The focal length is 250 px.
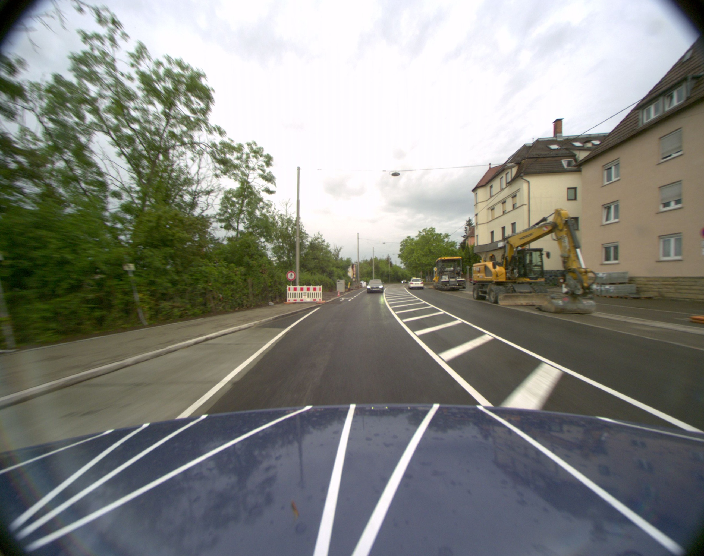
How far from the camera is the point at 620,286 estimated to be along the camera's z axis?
15.8 m

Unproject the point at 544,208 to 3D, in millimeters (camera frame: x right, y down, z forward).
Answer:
(20532, -7772, 26509)

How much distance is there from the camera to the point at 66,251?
19.8ft

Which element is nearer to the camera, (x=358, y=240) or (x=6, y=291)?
(x=6, y=291)

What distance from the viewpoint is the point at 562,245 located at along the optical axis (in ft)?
34.3

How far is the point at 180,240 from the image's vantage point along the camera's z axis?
8130mm

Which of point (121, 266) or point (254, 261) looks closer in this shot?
point (121, 266)

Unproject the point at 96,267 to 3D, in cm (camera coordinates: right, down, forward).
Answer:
(-657, -35, 633)

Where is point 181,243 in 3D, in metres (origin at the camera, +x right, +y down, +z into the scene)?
(-5.81, -1.25, 8.33)

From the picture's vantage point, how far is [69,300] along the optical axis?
615cm

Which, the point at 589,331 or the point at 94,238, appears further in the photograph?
the point at 589,331

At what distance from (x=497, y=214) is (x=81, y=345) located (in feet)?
127

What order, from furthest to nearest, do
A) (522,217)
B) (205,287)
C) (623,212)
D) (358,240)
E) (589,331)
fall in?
(358,240), (522,217), (623,212), (205,287), (589,331)

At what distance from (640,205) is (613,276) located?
443 cm

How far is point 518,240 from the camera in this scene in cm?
1349

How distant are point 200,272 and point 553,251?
3226 centimetres

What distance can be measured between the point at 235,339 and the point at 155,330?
263 cm

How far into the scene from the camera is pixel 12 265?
18.2 ft

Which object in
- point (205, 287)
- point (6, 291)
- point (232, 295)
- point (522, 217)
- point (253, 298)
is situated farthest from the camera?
point (522, 217)

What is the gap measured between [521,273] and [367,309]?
9052 mm

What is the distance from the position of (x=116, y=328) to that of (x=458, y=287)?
2823cm

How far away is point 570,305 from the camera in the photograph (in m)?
9.93

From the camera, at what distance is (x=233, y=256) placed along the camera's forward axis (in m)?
14.9
